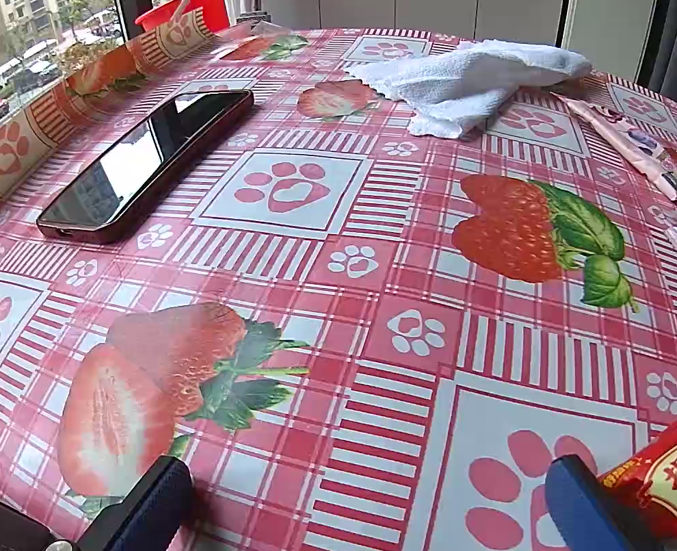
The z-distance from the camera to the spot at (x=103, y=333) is 14.7 cm.
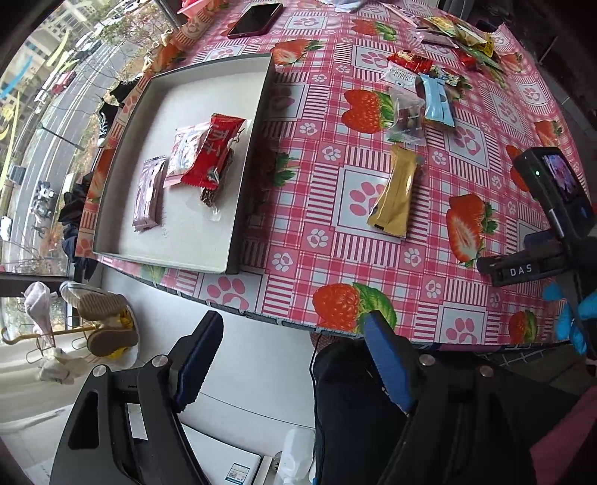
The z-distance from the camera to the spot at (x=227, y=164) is 22.2 cm.
